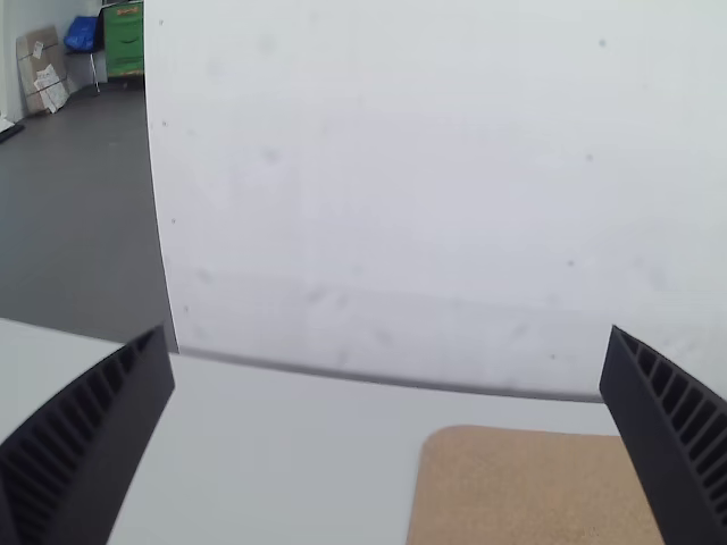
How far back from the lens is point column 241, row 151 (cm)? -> 80.9 cm.
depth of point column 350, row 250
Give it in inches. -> 33.6 in.
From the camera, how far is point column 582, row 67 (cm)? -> 68.5 cm.
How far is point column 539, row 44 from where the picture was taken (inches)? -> 26.8 in.
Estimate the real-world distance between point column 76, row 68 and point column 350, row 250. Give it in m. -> 4.905 m.
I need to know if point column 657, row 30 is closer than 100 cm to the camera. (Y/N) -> Y.
